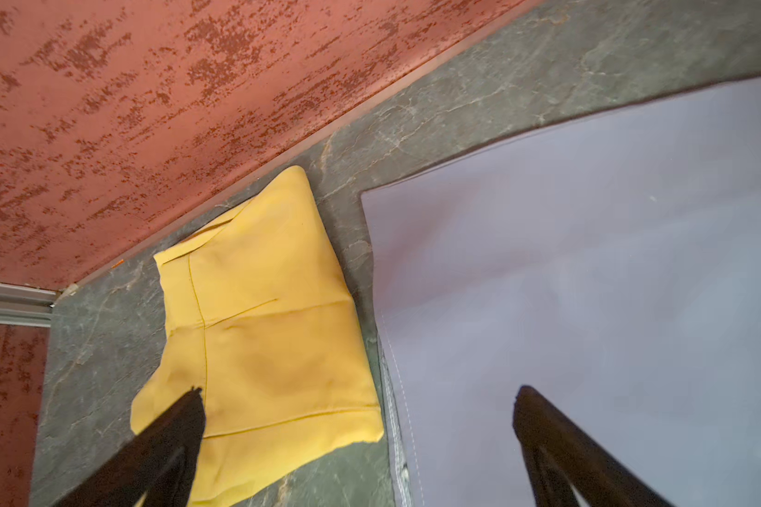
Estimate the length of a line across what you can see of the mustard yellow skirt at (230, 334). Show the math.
Actual size ≈ 22.6 cm
Edges: (193, 234), (284, 476)
Size in pixels = √((284 − 193)² + (476 − 234)²) = 259 px
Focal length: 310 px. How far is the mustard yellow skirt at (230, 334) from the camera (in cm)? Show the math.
Depth = focal length × actual size ÷ size in pixels = 310 × 22.6 ÷ 259 = 27.1 cm
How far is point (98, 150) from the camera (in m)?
0.303
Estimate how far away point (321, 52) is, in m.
0.298
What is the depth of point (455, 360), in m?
0.229
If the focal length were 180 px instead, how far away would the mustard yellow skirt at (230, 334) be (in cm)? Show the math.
Depth = focal length × actual size ÷ size in pixels = 180 × 22.6 ÷ 259 = 15.7 cm
